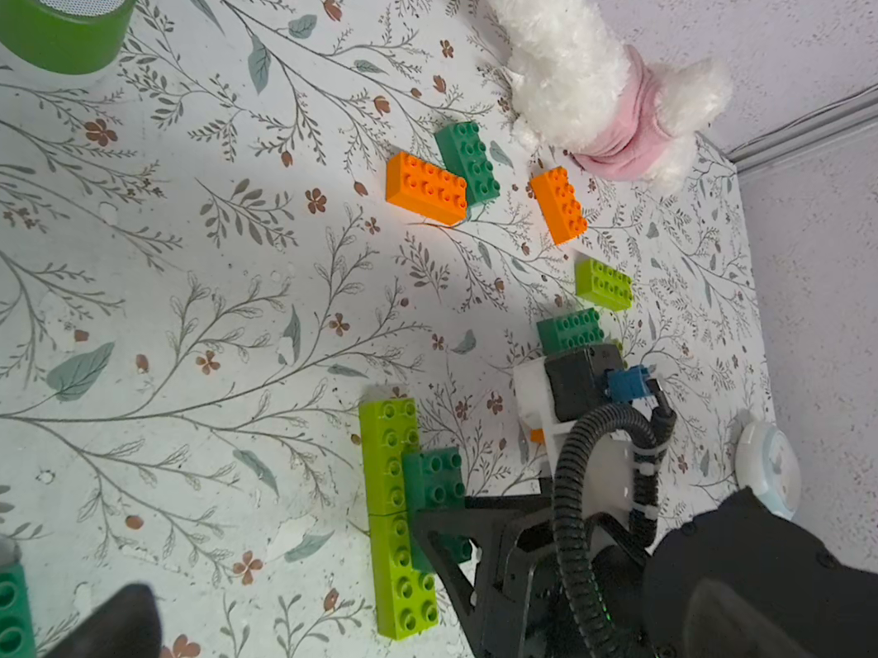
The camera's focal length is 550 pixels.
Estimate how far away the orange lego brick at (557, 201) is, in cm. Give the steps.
Physical size ~ 6.2 cm
Endpoints: (546, 172), (572, 238)
Apparent size = sqrt((572 - 546)**2 + (238 - 172)**2) = 71 px
Distance from the camera = focal length * physical size / apparent size = 550 * 6.2 / 71 = 48.0 cm
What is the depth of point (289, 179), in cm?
36.1
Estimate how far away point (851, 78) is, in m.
0.762
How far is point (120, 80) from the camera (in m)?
0.309
